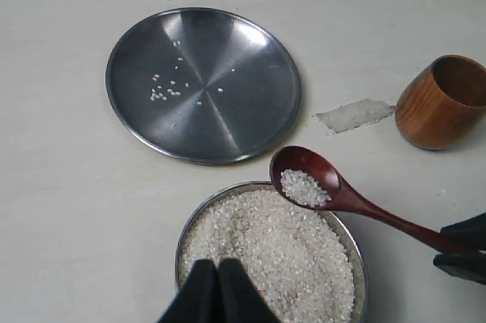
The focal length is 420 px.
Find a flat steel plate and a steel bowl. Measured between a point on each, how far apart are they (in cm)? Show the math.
Flat steel plate: at (205, 82), depth ≈ 45.2 cm
Steel bowl: at (188, 243), depth ≈ 30.5 cm
Difference in the image plane ≈ 15.0 cm
Depth difference = 45.2 - 30.5 = 14.7 cm
Distance = √(difference in the image plane² + depth difference²) = √(15.0² + 14.7²) = 21.0 cm
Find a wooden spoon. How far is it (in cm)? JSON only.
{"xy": [310, 183], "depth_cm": 32.4}
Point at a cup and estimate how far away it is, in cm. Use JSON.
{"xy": [445, 104], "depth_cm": 39.4}
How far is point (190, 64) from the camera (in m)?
0.460
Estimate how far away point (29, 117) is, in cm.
40.5
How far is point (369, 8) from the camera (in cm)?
55.6
